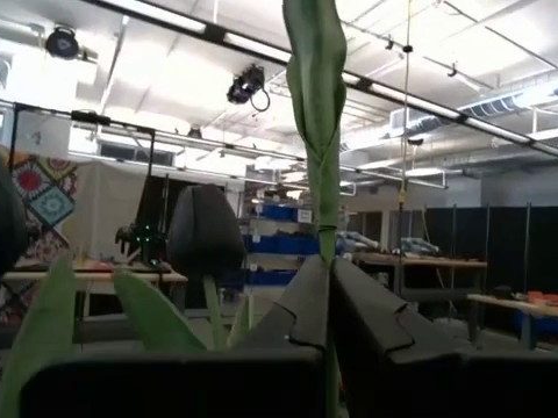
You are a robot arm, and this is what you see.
Q1. I'd like the distance from the camera to the spot at 550,217.
A: 4.12m
B: 2.59m
A1. A

Q2. Not the pixel distance, the real one: how far is the spot at 128,99 from the spot at 286,253?
A: 2.82m
B: 13.16m
C: 7.88m
D: 4.71m
A2. A

Q3. Say the depth of the spot at 34,43.
A: 1.81m
B: 3.91m
A3. B

Q4. I want to know how far the spot at 129,178 is from the camera.
A: 4.19m
B: 7.27m
A4. A

Q5. Need depth of the spot at 128,99 from the camera.
A: 1.03m
B: 4.72m
C: 2.21m
D: 0.48m
A5. B

Q6. What depth would a depth sensor at the camera report for the spot at 134,189?
A: 2.87m
B: 4.17m
A6. B

